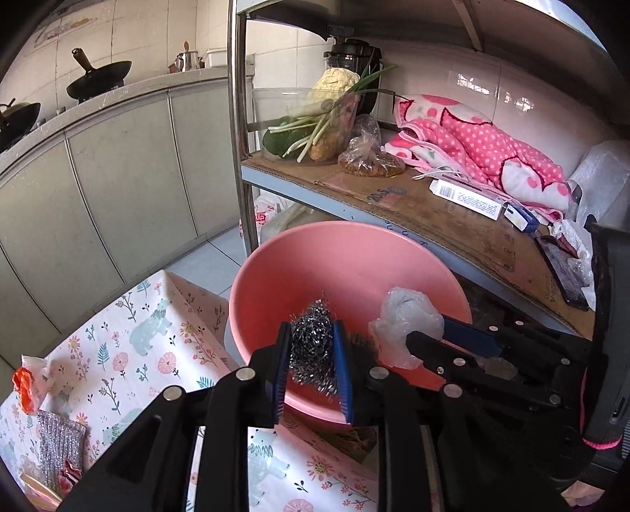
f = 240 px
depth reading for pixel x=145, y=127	57.0 centimeters
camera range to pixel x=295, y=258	28.1 centimeters
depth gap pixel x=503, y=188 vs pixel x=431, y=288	11.9 centimeters
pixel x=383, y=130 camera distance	57.0 centimeters
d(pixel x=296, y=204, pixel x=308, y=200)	17.9 centimeters
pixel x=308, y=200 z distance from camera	40.8 centimeters
